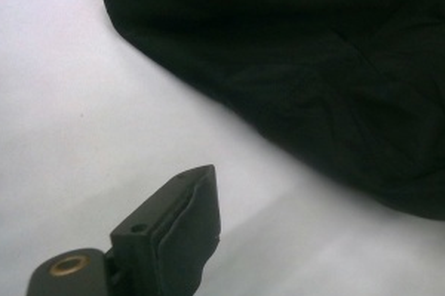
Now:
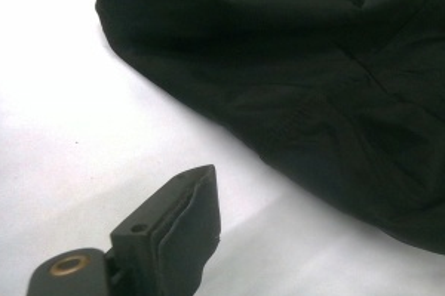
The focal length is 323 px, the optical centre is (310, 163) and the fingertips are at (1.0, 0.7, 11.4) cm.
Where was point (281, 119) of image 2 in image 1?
[277, 96]
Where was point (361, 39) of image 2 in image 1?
[354, 25]
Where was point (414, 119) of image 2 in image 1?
[405, 97]
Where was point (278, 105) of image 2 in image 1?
[274, 84]
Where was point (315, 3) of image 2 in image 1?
out of view
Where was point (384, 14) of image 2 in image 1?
[377, 1]
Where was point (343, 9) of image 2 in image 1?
out of view
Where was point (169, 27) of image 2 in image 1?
[170, 8]
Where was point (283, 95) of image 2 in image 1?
[280, 74]
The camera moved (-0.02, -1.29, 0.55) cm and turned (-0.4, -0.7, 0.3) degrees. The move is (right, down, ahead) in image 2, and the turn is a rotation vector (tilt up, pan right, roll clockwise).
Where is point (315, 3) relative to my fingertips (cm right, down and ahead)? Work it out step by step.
In image 1: out of view, so can't triangulate
Depth by eye ~ 16.5 cm
Right of the camera = (x - centre x) * depth / focal length = (315 - 310) * 16.5 / 323 = 0.3 cm
Down from the camera = (y - centre y) * depth / focal length = (3 - 163) * 16.5 / 323 = -8.2 cm
Offset = (right, down, depth) - fingertips = (0.3, -8.2, 16.5) - (1.0, 0.7, 11.4) = (-0.7, -8.9, 5.1) cm
Between the fingers? no
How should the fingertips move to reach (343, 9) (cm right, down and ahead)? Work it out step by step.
In image 1: out of view, so can't triangulate
Depth by eye ~ 17.0 cm
Right of the camera = (x - centre x) * depth / focal length = (343 - 310) * 17.0 / 323 = 1.7 cm
Down from the camera = (y - centre y) * depth / focal length = (9 - 163) * 17.0 / 323 = -8.1 cm
Offset = (right, down, depth) - fingertips = (1.7, -8.1, 17.0) - (1.0, 0.7, 11.4) = (0.7, -8.8, 5.6) cm
Between the fingers? no
